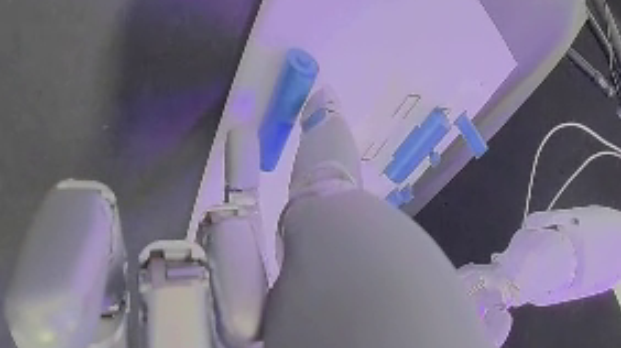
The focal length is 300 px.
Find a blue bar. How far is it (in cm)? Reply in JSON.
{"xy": [298, 69], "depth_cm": 10.5}
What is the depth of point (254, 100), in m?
0.12
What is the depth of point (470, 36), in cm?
18.3
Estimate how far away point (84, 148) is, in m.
0.09
